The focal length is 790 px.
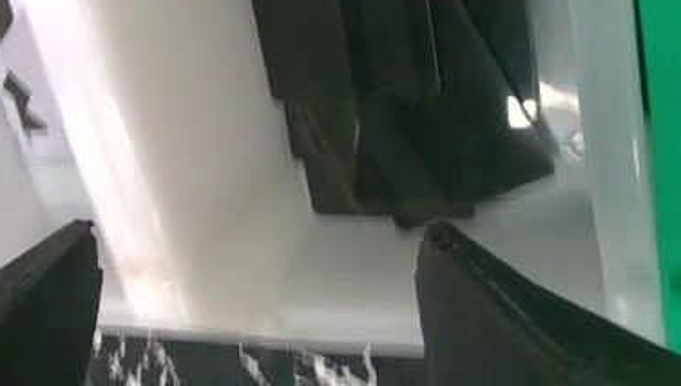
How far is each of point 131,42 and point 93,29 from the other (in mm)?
11

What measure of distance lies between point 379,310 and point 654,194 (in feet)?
0.323

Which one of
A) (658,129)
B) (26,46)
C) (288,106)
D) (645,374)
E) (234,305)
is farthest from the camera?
(26,46)

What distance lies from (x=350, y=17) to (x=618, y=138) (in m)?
0.100

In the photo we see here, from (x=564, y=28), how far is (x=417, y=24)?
1.53 inches

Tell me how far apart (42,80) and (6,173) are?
0.140 feet

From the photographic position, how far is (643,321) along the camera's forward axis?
6.44 inches

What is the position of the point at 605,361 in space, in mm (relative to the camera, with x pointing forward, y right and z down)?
(85, 27, 17)

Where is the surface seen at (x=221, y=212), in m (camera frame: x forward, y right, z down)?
(0.221, -0.034, 0.005)

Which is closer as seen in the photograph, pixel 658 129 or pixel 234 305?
pixel 658 129

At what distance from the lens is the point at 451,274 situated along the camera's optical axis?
0.405 feet

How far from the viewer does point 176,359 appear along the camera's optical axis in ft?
1.103

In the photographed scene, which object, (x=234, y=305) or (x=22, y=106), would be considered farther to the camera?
(x=22, y=106)

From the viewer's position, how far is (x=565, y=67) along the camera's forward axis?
0.713 ft

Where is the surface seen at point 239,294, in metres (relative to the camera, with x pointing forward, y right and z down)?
(0.227, -0.029, 0.029)

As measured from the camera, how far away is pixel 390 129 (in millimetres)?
238

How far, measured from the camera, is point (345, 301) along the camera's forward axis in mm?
237

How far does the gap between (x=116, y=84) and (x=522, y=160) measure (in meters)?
0.117

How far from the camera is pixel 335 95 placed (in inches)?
9.38

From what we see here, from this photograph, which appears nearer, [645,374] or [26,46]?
[645,374]

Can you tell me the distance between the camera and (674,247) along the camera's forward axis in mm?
154

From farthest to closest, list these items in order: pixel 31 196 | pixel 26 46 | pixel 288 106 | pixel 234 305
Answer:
pixel 31 196 → pixel 26 46 → pixel 288 106 → pixel 234 305

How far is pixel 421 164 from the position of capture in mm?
241
